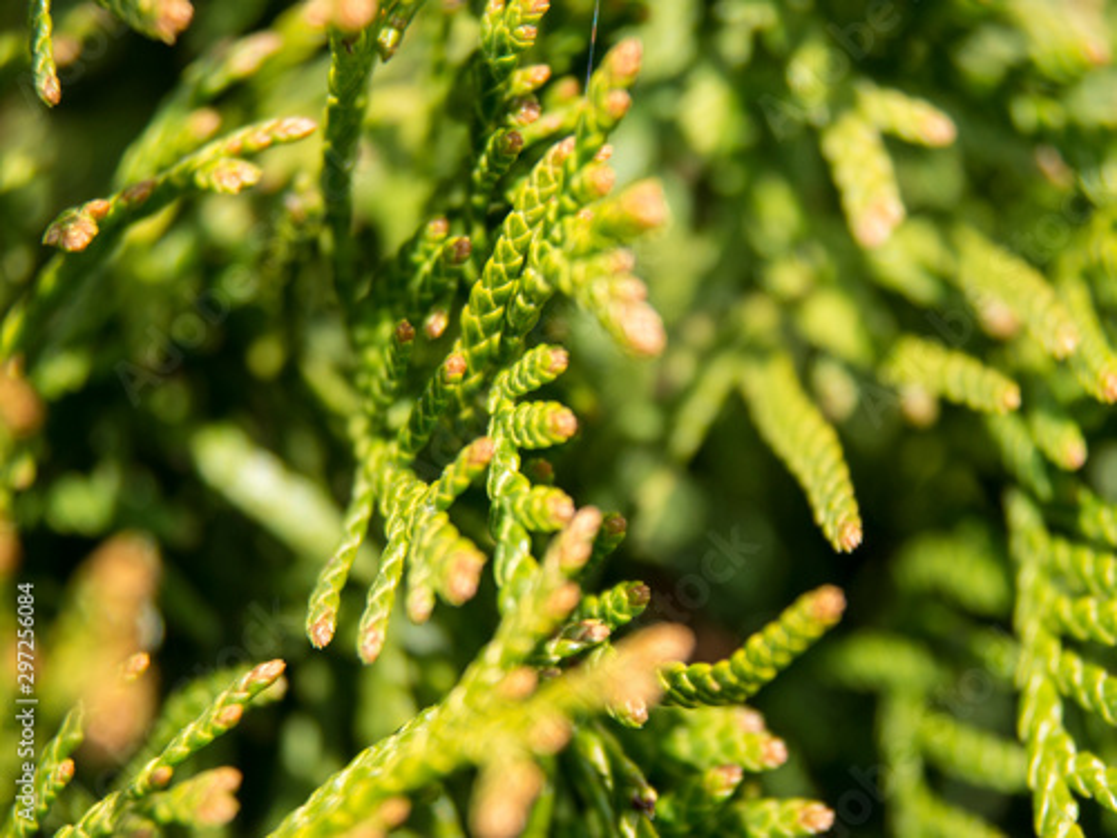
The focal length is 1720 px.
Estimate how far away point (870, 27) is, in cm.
10.4
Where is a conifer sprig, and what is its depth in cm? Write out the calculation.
Pixel: (803, 445)
Edges: (756, 358), (856, 546)
Apparent size = sqrt((856 - 756)^2 + (546 - 358)^2) = 213 px
Physical size: about 1.2 cm
Distance from the camera = focal length * physical size / apparent size = 1720 * 1.2 / 213 = 9.7 cm
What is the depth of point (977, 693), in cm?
11.0
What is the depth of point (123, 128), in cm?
10.9
